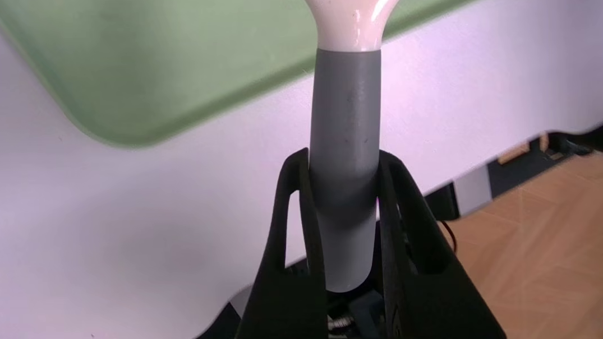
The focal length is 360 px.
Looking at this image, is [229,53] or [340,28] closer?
[340,28]

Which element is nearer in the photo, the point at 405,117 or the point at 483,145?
the point at 405,117

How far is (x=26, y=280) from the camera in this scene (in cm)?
24.2

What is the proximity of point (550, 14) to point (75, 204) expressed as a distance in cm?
37.1

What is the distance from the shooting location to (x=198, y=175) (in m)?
0.247

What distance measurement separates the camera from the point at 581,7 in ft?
0.925

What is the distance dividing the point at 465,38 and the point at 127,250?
0.287 meters

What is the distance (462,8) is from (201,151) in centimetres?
20.8

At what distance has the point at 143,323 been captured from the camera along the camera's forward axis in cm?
28.3

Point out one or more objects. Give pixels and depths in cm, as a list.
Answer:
- white Y-peeler (345,142): 10.0 cm

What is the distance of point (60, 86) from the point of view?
20.3cm

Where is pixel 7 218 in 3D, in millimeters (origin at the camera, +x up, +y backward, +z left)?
(-30, -223, 179)

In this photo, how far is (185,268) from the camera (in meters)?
0.273

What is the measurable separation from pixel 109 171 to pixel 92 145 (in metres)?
0.019

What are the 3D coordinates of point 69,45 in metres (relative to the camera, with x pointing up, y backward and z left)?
(0.067, -0.197, 0.124)

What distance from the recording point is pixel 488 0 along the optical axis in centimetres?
25.7

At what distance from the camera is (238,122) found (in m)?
0.240

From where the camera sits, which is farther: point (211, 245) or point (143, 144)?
point (211, 245)
